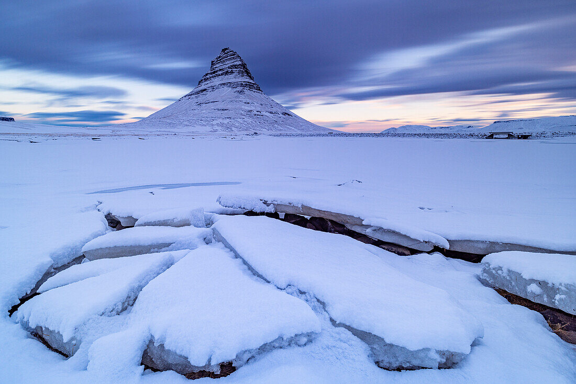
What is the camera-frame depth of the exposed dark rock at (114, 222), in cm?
413.7
